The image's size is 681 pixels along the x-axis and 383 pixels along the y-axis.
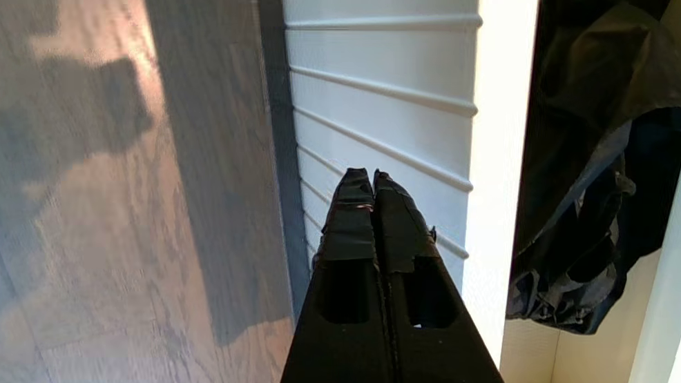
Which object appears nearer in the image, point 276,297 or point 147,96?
point 147,96

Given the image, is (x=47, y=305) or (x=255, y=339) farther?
(x=255, y=339)

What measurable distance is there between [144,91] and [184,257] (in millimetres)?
199

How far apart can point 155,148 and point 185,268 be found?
0.153 metres

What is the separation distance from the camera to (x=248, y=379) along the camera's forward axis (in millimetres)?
630

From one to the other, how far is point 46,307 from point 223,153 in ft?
0.860

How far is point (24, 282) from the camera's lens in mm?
464

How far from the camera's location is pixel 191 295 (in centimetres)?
55.2

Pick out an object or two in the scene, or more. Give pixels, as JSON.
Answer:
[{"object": "umbrella", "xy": [596, 168]}]

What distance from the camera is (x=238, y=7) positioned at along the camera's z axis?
47.4 cm

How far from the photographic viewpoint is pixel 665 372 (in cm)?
21.7

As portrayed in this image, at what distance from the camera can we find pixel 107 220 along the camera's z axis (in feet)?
1.582

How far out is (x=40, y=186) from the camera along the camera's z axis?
1.460ft

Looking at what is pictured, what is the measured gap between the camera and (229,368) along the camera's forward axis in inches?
23.96

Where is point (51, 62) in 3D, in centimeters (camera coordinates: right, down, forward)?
(-27.5, -12.3, 41.9)

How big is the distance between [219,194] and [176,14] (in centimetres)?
19.9

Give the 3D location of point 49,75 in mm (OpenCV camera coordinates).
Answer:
(-279, -111, 421)

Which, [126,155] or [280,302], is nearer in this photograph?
[126,155]
